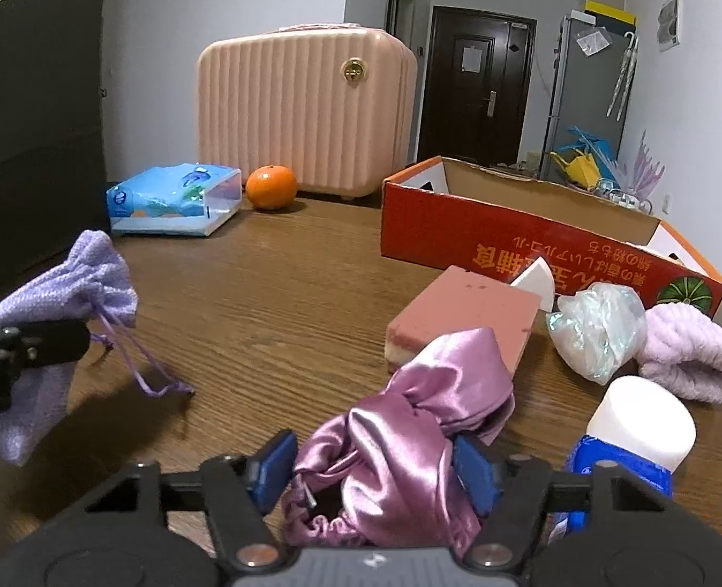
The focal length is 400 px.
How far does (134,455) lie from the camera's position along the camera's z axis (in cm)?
15.8

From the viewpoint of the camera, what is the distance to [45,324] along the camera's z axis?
0.420ft

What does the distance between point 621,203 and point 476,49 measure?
329.4 cm

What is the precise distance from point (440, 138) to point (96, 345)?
188.25 inches

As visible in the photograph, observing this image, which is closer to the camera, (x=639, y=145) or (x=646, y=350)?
(x=646, y=350)

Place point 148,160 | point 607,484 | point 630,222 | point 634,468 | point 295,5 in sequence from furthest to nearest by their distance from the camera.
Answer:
point 148,160
point 295,5
point 630,222
point 634,468
point 607,484

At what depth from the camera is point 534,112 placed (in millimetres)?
3908

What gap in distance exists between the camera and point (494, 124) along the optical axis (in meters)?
4.16

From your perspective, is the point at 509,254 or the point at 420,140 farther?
the point at 420,140

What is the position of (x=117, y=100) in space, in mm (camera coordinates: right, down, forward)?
(-2464, -2044, 3159)

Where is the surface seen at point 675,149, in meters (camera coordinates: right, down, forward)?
(1.436, -0.734, 1.345)

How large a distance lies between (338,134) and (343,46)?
117 millimetres

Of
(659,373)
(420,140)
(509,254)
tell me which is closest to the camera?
(659,373)

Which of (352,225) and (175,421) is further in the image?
(352,225)

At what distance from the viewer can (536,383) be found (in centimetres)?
22.4

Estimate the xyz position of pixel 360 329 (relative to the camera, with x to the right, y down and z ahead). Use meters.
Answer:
(-0.001, 0.024, 0.264)

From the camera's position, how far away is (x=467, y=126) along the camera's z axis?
4296 millimetres

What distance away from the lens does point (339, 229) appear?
0.43m

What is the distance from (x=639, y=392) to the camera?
17.1 cm

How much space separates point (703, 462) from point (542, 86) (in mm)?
4696

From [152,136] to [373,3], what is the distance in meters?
2.26

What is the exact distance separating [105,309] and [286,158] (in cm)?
40.6

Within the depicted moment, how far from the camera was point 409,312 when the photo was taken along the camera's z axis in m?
0.22
